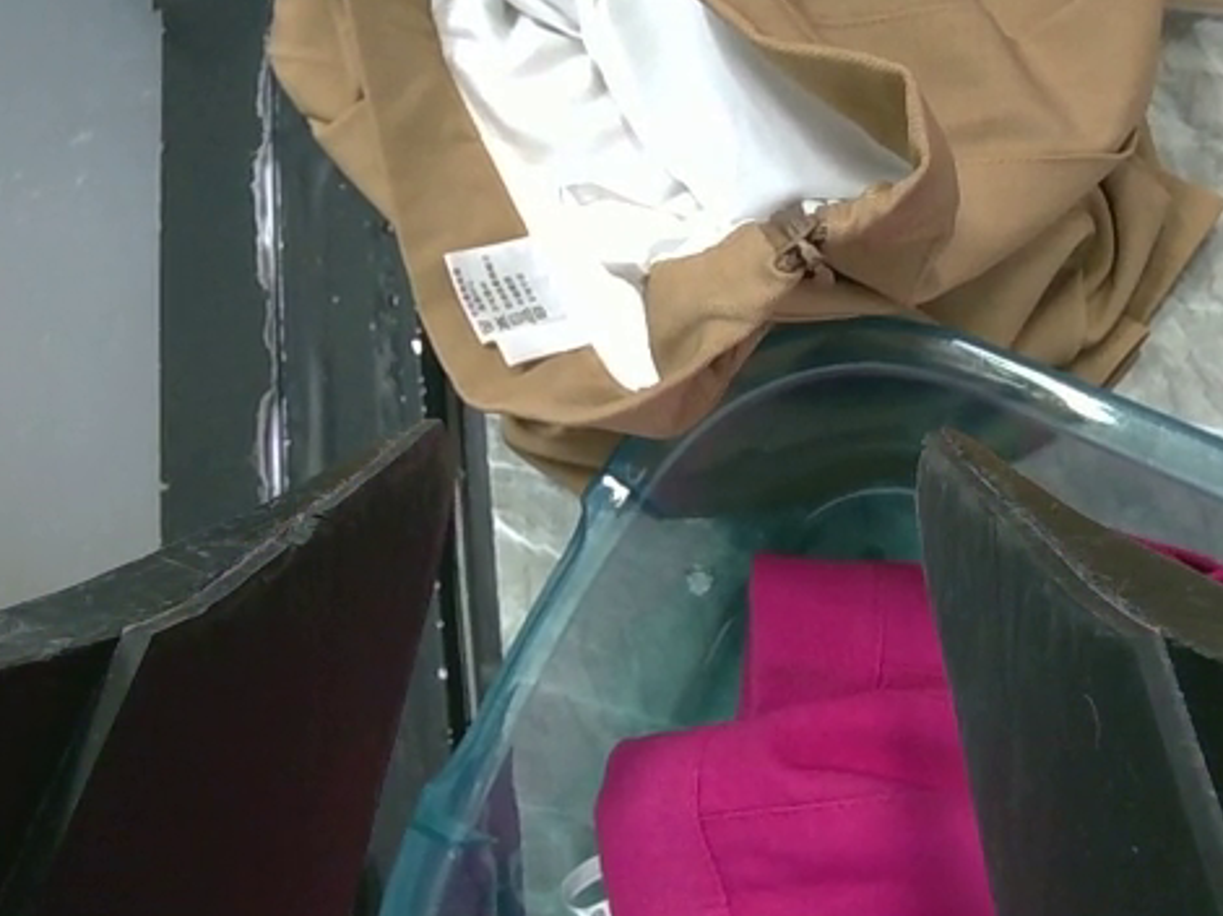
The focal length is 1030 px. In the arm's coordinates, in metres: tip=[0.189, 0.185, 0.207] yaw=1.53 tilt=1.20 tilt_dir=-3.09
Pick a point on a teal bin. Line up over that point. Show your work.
Teal bin: pixel (800, 467)
Spot straight below the gripper: (836, 557)
Gap right in the image ≈ -0.008 m
Gap up in the image ≈ 0.026 m
Image right, in the arm's axes = (cos(yaw), sin(yaw)) = (cos(1.53), sin(1.53)) = (0.041, 0.999)
Image up, in the arm's axes = (-sin(yaw), cos(yaw)) = (-0.999, 0.041)
Move = gap right × image right + gap up × image up = -0.008 × (0.041, 0.999) + 0.026 × (-0.999, 0.041) = (-0.026, -0.007) m
New position = tip + move = (0.189, 0.185) + (-0.026, -0.007) = (0.163, 0.178) m
Distance to move = √((-0.026)² + (-0.007)²) = 0.027 m
Already lined up (within 0.02 m)? 0.027 ≥ 0.02, so no
